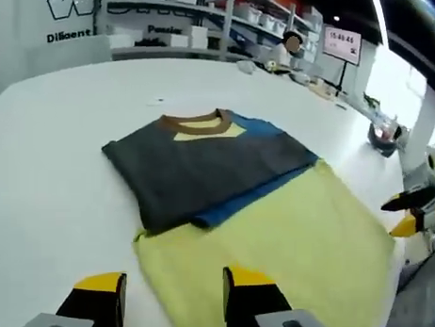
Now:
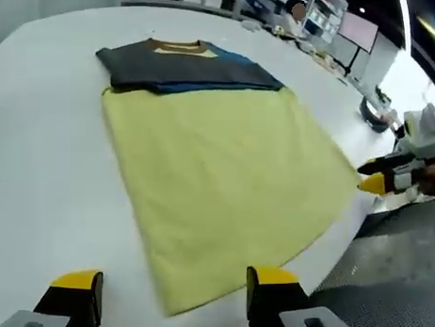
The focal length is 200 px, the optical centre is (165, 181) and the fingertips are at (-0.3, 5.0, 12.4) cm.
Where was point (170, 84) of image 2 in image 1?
[216, 207]
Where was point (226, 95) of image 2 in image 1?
[274, 204]
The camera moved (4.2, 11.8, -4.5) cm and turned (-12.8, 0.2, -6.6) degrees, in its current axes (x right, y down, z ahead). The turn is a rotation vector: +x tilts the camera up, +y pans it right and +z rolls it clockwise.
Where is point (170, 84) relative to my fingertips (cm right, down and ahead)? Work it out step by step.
Match in image 1: (216, 207)
Lens distortion: too large to triangulate
Depth ~ 24.4 cm
Right of the camera ~ 0.7 cm
Down from the camera ~ -12.9 cm
From the fingertips = (right, down, depth) - fingertips = (0.7, -12.9, 24.4) - (-0.3, 5.0, 12.4) = (1.0, -17.9, 12.0) cm
Is that point where the fingertips would close? no
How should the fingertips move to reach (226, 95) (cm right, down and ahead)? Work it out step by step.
Match in image 1: (274, 204)
Lens distortion: too large to triangulate
Depth ~ 26.3 cm
Right of the camera ~ 8.9 cm
Down from the camera ~ -12.5 cm
From the fingertips = (right, down, depth) - fingertips = (8.9, -12.5, 26.3) - (-0.3, 5.0, 12.4) = (9.2, -17.5, 13.9) cm
Is that point where the fingertips would close? no
